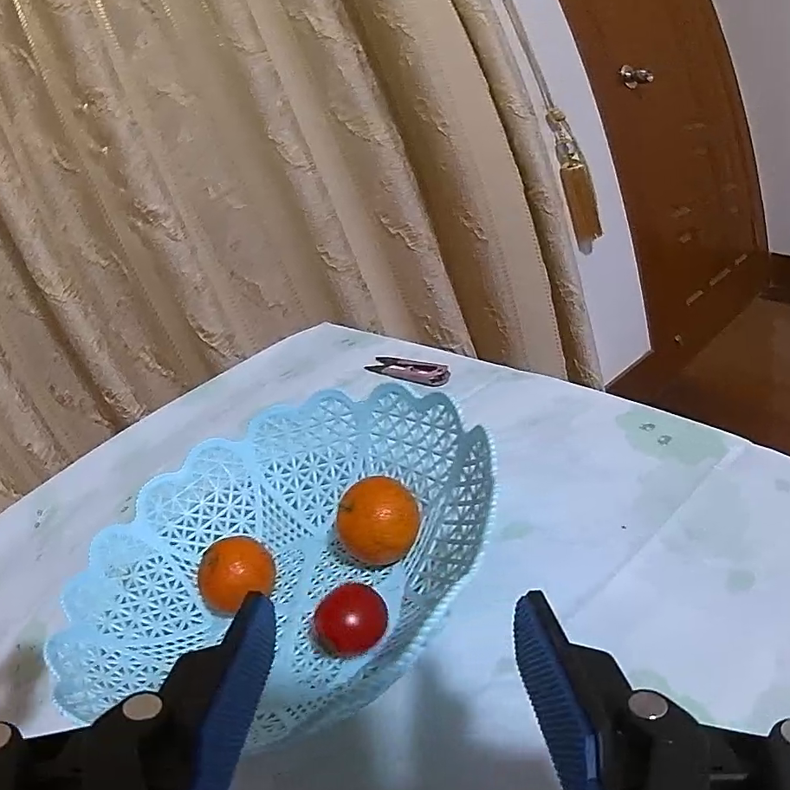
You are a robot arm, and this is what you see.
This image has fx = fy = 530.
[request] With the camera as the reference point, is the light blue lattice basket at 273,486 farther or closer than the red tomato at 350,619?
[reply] farther
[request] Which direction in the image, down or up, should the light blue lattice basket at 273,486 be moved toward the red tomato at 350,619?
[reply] down
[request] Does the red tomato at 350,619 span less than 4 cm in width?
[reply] yes
